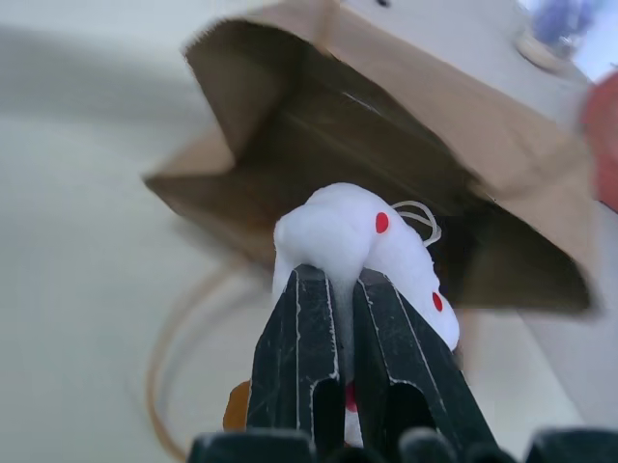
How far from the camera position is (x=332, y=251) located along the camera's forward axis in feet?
0.29

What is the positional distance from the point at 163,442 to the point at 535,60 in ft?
2.12

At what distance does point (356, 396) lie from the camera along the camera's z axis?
72 mm

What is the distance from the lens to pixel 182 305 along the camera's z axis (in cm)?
20.3

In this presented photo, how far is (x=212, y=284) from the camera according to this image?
0.21 m

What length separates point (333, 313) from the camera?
6.9cm

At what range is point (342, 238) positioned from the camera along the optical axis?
0.09 metres

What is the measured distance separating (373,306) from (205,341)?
0.15 meters

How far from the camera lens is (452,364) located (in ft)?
0.21

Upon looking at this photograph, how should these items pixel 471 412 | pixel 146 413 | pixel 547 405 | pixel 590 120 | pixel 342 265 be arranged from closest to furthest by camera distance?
1. pixel 471 412
2. pixel 342 265
3. pixel 146 413
4. pixel 547 405
5. pixel 590 120

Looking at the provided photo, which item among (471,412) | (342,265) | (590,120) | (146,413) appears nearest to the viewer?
(471,412)

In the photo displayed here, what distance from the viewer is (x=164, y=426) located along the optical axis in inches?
6.73

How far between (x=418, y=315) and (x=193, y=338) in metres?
0.15

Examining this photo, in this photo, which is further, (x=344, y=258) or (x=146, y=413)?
(x=146, y=413)

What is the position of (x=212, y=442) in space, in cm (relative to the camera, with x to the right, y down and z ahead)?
(-1.2, 2.7, 4.8)

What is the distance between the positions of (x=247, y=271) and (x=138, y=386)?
82mm

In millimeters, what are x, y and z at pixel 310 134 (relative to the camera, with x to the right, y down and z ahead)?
(4, -63, 250)

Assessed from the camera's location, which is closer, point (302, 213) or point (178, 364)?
point (302, 213)

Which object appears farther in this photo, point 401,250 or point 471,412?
point 401,250

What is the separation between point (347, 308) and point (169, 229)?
16.4 centimetres

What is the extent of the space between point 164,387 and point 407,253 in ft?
0.45

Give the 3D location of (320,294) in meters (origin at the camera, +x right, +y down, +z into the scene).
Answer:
(0.003, 0.012, 0.075)

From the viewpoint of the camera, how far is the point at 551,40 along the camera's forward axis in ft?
1.72
